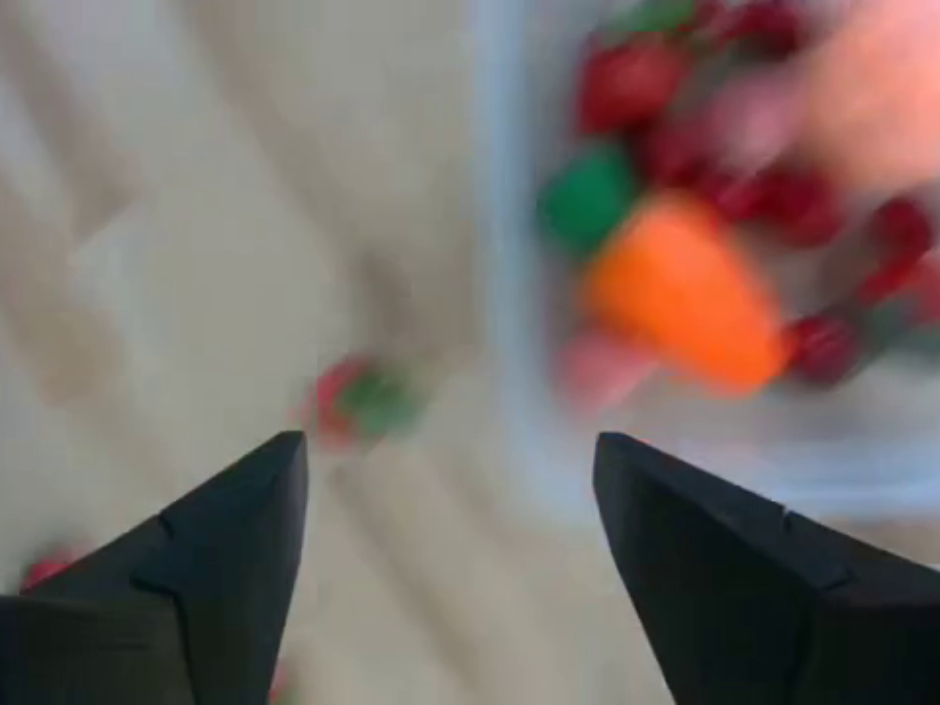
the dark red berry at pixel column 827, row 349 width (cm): 2.2
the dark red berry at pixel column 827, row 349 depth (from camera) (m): 0.212
